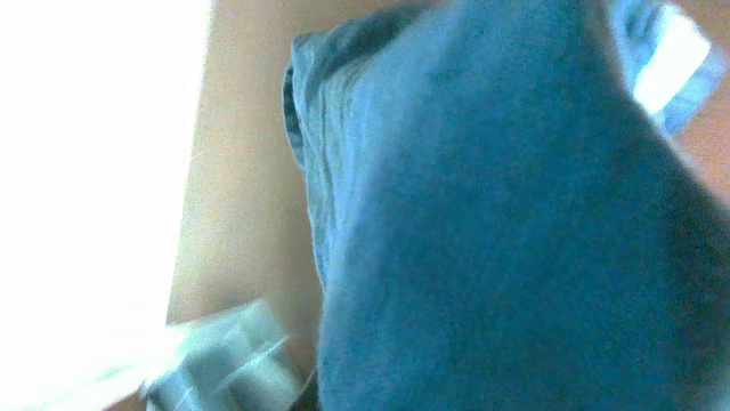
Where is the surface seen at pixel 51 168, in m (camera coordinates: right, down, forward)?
(-0.394, -0.045, 0.465)

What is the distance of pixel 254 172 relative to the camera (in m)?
0.440

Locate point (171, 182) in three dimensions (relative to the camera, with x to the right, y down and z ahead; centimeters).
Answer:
(-31.3, -3.6, 60.8)

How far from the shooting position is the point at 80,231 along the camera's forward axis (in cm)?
57.1

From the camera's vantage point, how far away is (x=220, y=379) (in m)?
0.410

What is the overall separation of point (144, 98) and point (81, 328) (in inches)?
23.03

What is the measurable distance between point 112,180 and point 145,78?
178 millimetres

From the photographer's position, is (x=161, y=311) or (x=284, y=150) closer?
(x=284, y=150)

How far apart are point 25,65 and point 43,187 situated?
0.593ft

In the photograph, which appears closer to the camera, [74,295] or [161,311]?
[74,295]

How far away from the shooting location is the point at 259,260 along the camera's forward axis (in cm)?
48.9

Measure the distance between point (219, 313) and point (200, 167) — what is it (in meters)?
0.266

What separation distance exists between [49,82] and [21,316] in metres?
0.483

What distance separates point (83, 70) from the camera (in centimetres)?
40.2

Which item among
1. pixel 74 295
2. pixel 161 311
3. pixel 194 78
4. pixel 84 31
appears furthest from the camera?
pixel 161 311

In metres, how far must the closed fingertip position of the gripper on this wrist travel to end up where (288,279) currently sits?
0.367

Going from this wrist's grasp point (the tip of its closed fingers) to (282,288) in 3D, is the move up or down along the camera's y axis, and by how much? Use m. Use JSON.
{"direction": "down", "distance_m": 0.070}

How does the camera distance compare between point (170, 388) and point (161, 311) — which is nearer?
point (170, 388)

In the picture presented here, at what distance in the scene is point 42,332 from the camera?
707 millimetres

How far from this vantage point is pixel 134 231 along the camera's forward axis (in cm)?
64.2

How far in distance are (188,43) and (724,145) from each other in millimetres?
502

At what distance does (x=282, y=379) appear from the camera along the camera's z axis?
0.457 m

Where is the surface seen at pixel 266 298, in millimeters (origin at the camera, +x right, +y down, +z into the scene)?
(-130, 128, 503)

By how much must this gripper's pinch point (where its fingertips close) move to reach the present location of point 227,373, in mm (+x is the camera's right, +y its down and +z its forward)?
(-153, 159, 325)

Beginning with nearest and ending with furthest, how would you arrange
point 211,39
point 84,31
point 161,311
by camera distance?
point 84,31
point 211,39
point 161,311

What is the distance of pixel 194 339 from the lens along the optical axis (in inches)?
16.76
